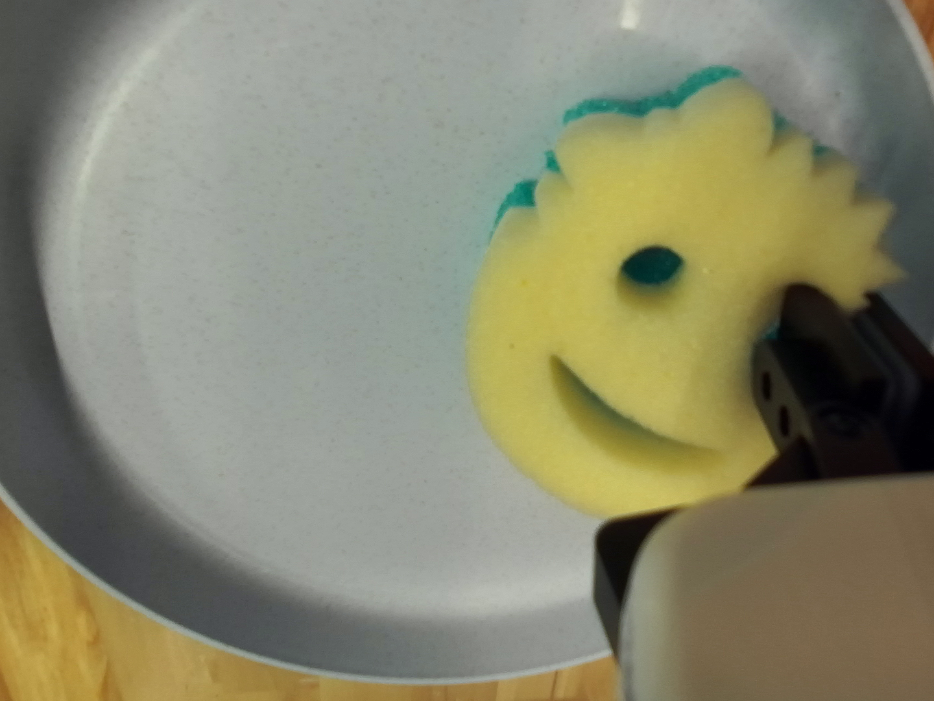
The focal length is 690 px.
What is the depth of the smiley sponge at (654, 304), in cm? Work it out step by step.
Physical span ≈ 9.6 cm
Opposite edges: (532, 478), (784, 123)
Span in the image = √((784 − 532)² + (478 − 123)²) = 435 px
Distance from the camera = focal length × physical span ÷ span in the image = 690 × 9.6 ÷ 435 = 15.2 cm
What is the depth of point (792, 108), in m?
0.173
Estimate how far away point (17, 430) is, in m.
0.172
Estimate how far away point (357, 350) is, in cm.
19.0
